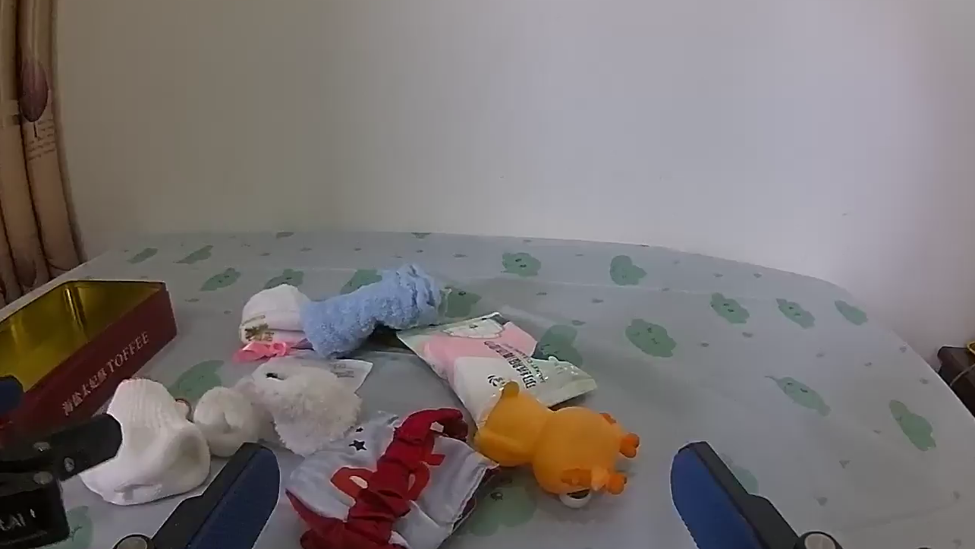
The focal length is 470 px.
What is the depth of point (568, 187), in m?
0.581
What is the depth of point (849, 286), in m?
0.549
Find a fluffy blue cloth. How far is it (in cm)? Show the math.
Location: (404, 299)
Edges: (305, 333), (439, 285)
Span in the image = √((439 - 305)² + (333 - 285)²) = 142 px
Actual span ≈ 11.0 cm
Distance from the camera = focal length · actual span / span in the image = 470 · 11.0 / 142 = 36.4 cm
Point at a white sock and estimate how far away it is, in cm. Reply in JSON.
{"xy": [159, 460], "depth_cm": 20.2}
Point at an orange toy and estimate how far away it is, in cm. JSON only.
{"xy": [573, 446], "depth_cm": 22.0}
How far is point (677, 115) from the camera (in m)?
0.513
